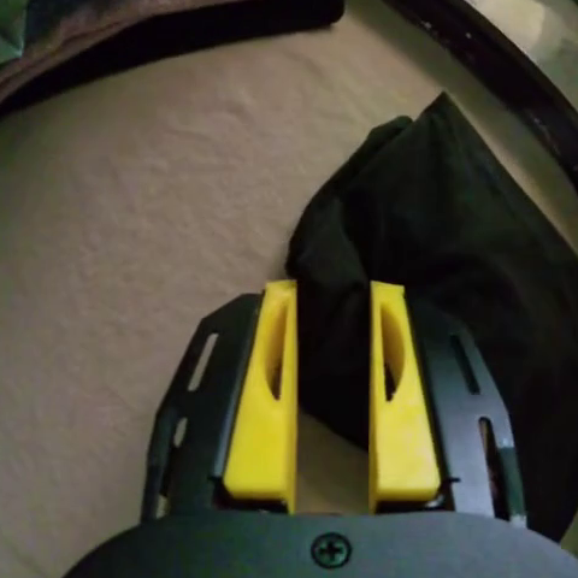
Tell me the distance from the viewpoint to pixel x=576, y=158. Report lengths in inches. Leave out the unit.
9.2
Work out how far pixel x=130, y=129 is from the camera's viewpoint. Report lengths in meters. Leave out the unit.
0.194
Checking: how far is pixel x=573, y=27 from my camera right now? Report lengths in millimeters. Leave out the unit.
248
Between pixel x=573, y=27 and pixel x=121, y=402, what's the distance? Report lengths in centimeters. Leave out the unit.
60.4
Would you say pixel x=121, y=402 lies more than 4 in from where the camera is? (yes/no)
Yes
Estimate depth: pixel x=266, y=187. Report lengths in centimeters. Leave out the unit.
20.3
